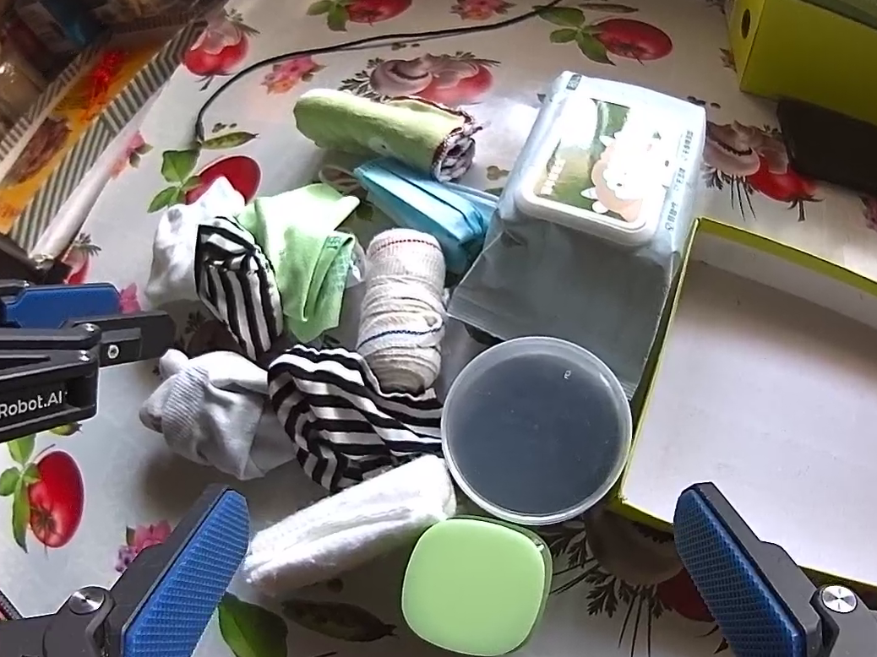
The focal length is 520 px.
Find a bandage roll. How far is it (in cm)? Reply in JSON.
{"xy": [404, 306], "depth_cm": 23.1}
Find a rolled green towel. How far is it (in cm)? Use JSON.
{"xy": [373, 125], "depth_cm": 28.1}
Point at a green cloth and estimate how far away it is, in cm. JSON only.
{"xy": [298, 255], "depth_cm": 26.0}
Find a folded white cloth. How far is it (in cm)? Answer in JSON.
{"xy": [357, 516], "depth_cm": 19.2}
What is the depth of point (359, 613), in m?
0.217
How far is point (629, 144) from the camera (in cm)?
22.8
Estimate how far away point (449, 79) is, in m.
0.363
